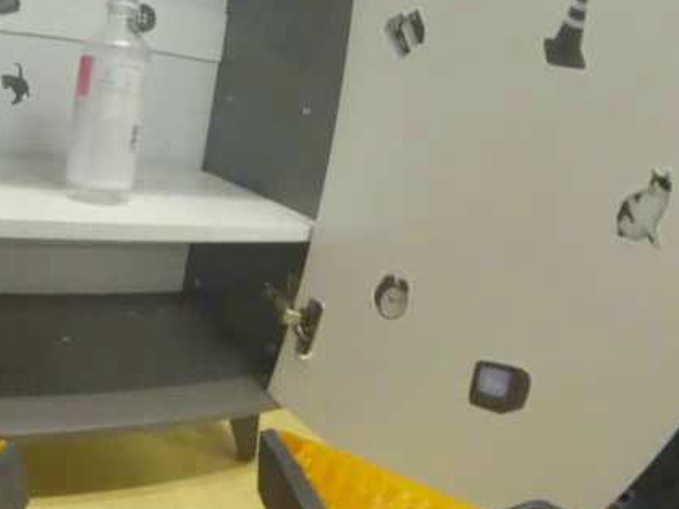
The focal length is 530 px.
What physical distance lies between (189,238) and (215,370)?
0.754 ft

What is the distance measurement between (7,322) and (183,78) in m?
0.449

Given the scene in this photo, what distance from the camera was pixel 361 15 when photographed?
440 millimetres

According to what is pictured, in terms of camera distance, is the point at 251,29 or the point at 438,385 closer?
the point at 438,385

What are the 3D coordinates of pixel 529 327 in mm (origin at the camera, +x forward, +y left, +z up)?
(323, -129, -56)

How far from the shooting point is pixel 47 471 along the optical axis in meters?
0.494

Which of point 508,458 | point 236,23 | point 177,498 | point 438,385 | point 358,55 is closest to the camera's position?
point 508,458

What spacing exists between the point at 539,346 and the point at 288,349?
0.281 meters

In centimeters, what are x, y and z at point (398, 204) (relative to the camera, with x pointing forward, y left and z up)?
(41.7, -4.9, 4.4)

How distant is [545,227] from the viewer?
1.039 ft

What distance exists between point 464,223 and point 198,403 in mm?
334

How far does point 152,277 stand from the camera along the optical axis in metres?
0.731

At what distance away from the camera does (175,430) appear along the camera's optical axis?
65.5 centimetres

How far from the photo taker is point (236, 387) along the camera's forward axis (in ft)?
1.828

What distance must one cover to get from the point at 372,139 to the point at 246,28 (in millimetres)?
312

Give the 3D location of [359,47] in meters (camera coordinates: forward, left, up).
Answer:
(0.446, -0.030, 0.211)

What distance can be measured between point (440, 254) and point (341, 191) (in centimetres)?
13.2

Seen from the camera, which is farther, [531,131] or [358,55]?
[358,55]

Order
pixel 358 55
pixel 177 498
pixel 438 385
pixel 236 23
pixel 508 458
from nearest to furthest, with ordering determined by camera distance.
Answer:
pixel 508 458 < pixel 438 385 < pixel 358 55 < pixel 177 498 < pixel 236 23

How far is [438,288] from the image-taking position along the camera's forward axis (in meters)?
0.384

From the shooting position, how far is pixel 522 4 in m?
0.309

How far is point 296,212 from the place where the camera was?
546 mm

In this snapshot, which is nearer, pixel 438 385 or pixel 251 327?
pixel 438 385
